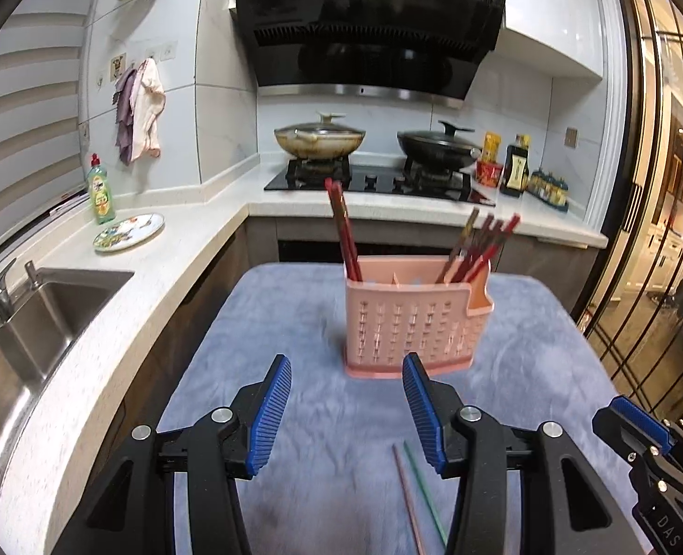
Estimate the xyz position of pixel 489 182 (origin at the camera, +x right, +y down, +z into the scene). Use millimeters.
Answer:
(652, -423, 1105)

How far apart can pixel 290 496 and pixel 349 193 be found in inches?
30.94

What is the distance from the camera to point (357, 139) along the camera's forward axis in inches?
34.93

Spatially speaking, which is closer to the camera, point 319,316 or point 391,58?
point 319,316

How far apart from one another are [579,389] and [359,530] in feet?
1.256

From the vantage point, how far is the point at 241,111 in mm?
956

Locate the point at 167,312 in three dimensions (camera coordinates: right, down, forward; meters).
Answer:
(-0.278, 0.055, 0.396)

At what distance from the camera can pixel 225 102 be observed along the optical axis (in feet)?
2.606

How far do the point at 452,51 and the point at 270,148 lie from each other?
36.00 inches

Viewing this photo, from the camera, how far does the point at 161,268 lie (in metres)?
0.455

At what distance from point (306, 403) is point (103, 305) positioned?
369mm

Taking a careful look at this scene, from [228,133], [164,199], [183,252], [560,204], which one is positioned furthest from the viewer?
[560,204]

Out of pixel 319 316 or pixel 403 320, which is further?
pixel 319 316

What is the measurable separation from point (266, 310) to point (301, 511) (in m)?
0.332

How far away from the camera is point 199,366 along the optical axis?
36.9cm

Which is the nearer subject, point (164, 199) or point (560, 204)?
point (164, 199)

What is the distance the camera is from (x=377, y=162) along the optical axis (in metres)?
1.241

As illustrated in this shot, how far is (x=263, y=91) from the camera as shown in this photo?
1031 mm

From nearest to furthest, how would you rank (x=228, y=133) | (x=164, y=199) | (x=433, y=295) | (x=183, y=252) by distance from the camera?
(x=433, y=295) → (x=183, y=252) → (x=164, y=199) → (x=228, y=133)

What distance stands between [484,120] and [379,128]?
1.723ft

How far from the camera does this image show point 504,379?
0.349m

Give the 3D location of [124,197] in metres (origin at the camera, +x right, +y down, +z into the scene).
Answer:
(-0.726, -0.270, 0.733)

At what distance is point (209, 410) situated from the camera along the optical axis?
1.010 ft
